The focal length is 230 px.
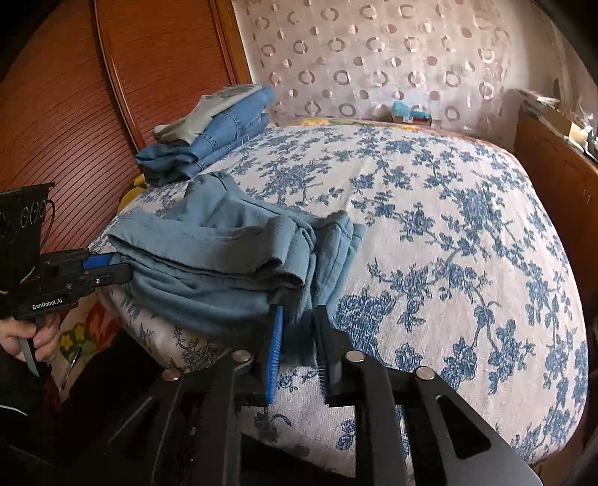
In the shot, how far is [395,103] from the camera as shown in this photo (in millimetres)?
1519

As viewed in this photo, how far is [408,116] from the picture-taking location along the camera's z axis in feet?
4.727

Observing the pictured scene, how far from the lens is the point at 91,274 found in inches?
5.93

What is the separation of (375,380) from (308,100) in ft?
7.412

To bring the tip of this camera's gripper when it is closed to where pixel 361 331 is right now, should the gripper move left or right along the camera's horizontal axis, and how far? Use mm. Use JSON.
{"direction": "right", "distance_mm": 41}

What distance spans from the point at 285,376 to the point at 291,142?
0.397 m

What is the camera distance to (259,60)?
5.296 feet

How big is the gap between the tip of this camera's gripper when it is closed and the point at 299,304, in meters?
0.012

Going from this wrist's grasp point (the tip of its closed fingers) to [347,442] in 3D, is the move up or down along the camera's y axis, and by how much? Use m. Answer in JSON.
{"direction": "down", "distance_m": 0.064}

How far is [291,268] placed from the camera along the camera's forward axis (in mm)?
139

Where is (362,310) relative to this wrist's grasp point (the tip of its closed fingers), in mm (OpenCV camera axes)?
(44, -3, 26)

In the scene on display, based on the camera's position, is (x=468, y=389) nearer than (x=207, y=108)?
Yes

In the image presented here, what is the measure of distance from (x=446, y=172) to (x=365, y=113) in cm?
185.4

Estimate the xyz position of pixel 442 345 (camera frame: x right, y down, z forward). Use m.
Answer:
(0.093, 0.055, 0.125)

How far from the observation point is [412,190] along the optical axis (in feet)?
0.787

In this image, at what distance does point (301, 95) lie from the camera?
179.0 centimetres

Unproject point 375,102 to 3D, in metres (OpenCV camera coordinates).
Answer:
(0.652, -1.284, 1.588)

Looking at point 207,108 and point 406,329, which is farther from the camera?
point 207,108

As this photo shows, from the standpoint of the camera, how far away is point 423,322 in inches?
5.49

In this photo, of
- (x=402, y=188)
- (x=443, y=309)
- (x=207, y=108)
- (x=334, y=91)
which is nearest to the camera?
(x=443, y=309)

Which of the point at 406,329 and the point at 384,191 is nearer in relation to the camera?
the point at 406,329

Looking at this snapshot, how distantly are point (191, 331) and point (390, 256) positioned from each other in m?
0.167

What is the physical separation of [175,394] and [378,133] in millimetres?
465

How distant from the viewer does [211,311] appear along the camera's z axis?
15.1cm

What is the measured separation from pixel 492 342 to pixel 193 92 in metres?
1.208

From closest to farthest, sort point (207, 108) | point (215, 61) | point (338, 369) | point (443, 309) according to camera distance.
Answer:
1. point (338, 369)
2. point (443, 309)
3. point (207, 108)
4. point (215, 61)

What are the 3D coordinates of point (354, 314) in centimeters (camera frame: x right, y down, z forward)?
(3.9, 3.7, 15.5)
